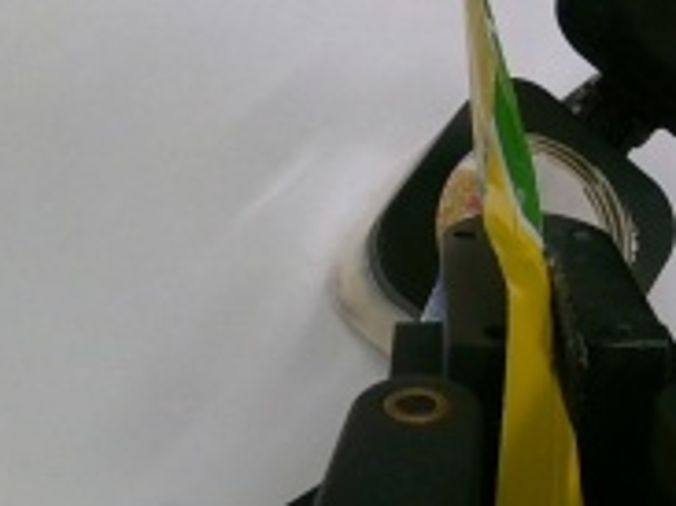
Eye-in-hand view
I'm trying to figure out if point (193, 197) or the black container near (629, 193) is closer to the camera. Which? Answer: the black container near (629, 193)
How much is the distance from the yellow snack bag near (526, 474) to point (515, 382) in meters? Answer: approximately 0.009 m
Checking: how far is the yellow snack bag near (526, 474) from my camera right now in meters? Answer: approximately 0.078 m
I'd like the distance from the camera to point (570, 496). In meters, please. Answer: approximately 0.078 m
Of point (411, 448) and point (101, 182), which one is farther from the camera? Answer: point (101, 182)
how far away is point (515, 382) from the camera in this shot
In meters, please. Answer: approximately 0.082 m
From this vantage point, how far off is point (496, 282) in meters? Answer: approximately 0.096 m
